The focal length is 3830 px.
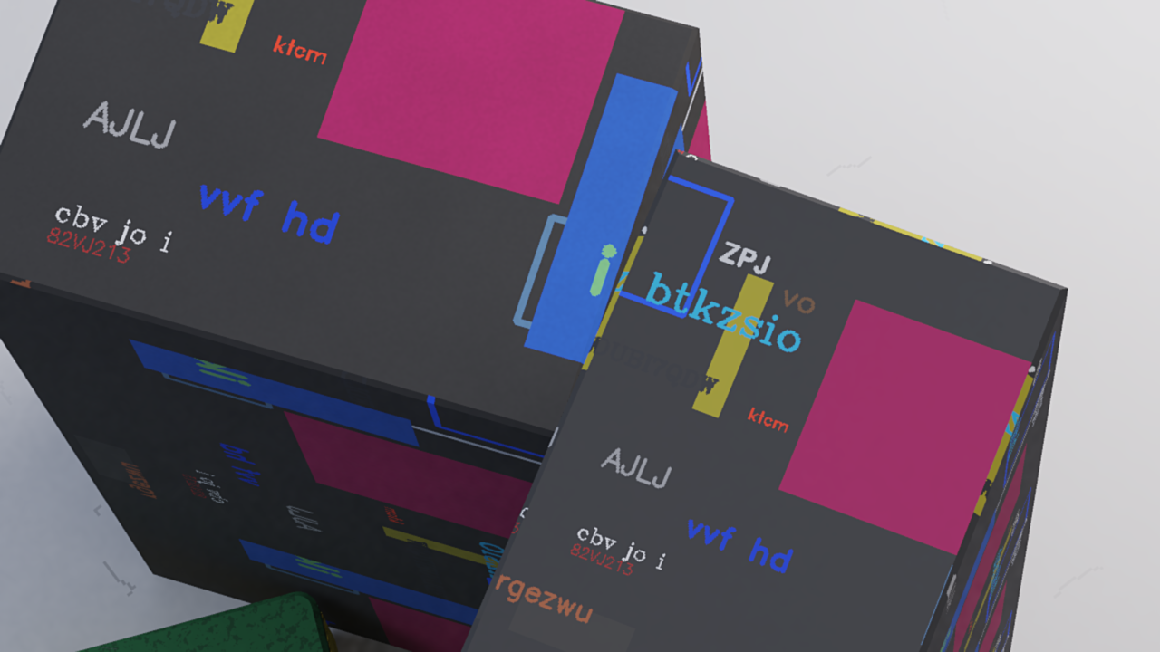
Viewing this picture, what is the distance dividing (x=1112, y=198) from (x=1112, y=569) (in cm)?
7.3

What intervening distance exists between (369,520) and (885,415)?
0.605 ft

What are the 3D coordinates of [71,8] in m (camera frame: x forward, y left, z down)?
(0.568, 0.075, -0.047)

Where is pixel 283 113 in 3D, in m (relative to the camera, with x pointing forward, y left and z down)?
(0.560, 0.043, -0.031)

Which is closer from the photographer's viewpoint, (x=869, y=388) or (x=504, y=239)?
(x=869, y=388)

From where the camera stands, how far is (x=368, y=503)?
0.612 meters

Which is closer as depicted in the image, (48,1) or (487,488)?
(487,488)

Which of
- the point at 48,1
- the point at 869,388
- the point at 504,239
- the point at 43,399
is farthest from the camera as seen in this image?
the point at 48,1

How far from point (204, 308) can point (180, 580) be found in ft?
0.560

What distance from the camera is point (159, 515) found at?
668 millimetres

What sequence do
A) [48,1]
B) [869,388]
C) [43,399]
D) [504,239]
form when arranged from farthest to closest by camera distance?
1. [48,1]
2. [43,399]
3. [504,239]
4. [869,388]

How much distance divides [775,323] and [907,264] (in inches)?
0.69

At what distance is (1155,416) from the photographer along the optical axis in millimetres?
714

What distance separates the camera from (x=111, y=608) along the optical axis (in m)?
0.716

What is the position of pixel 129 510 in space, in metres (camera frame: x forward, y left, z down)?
(0.672, 0.079, 0.032)

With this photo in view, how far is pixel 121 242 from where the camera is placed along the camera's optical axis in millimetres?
556

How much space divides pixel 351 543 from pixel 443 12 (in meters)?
0.115

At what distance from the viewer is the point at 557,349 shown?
54.6 cm

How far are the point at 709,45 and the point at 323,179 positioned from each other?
20.1 centimetres

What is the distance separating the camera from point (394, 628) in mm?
695

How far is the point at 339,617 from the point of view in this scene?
70.0cm

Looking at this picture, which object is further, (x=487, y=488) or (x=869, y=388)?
(x=487, y=488)

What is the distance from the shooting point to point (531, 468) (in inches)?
22.10
